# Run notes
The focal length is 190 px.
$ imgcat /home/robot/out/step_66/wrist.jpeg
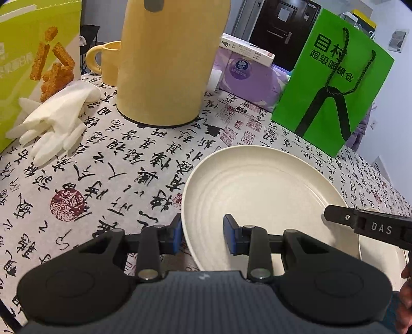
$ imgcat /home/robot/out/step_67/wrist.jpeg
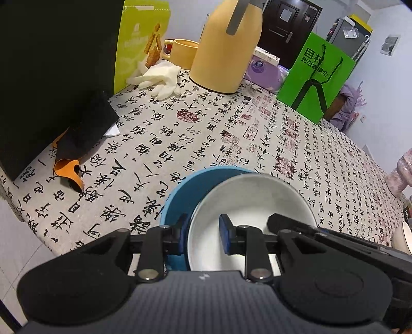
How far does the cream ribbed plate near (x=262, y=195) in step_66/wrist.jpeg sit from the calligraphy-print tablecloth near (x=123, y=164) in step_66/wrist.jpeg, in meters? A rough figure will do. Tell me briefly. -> Around 0.16 m.
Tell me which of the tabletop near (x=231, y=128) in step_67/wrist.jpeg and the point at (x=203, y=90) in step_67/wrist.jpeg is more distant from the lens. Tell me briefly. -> The point at (x=203, y=90) in step_67/wrist.jpeg sits farther back.
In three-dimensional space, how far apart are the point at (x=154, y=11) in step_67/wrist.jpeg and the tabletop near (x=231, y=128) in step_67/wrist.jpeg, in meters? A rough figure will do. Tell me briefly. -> ~0.32 m
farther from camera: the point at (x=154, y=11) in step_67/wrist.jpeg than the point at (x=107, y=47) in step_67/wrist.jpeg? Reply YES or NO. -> YES
